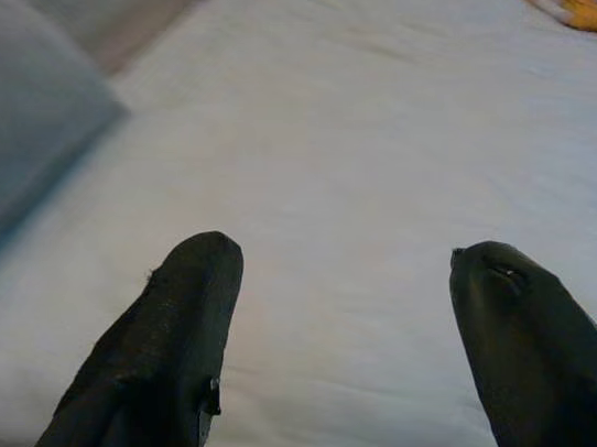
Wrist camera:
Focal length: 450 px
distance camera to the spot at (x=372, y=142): 0.503 meters
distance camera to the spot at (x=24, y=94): 0.458 meters
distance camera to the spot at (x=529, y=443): 0.068 meters
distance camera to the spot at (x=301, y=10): 0.938 meters
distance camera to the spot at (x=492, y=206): 0.397 meters
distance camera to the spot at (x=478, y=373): 0.086 meters
